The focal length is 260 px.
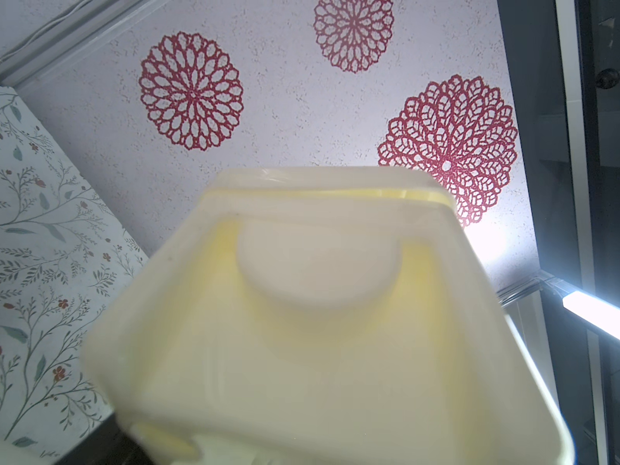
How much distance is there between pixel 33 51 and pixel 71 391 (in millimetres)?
559

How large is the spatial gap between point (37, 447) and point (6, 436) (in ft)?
0.104

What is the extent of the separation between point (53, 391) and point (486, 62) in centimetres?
95.1

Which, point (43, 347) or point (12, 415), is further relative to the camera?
point (43, 347)

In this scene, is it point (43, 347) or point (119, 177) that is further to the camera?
point (119, 177)

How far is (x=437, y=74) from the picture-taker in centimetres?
60.9

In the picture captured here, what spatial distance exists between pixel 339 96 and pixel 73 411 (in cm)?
67.0

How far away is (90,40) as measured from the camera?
0.479m

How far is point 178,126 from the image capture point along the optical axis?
1.831 feet

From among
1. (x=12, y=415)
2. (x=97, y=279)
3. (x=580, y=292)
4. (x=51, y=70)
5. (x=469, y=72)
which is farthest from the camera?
(x=580, y=292)

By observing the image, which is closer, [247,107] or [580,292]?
[247,107]

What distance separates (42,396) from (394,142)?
2.392 ft

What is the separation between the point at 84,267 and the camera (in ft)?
1.347

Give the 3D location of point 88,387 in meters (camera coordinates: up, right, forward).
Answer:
(-0.192, -0.292, 0.330)

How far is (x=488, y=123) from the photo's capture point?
26.14 inches

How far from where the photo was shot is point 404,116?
2.052 ft

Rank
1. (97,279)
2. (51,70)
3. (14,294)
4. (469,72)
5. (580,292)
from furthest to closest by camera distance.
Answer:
(580,292) → (469,72) → (51,70) → (97,279) → (14,294)

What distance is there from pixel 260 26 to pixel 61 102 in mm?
433

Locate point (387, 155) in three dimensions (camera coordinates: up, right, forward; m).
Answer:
(0.178, 0.189, 0.649)

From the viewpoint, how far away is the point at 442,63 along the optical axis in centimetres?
60.3

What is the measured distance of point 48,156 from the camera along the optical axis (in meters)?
0.443

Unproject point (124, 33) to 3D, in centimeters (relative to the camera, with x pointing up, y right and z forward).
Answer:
(36.9, -36.6, 49.2)

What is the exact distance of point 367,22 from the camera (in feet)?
1.818
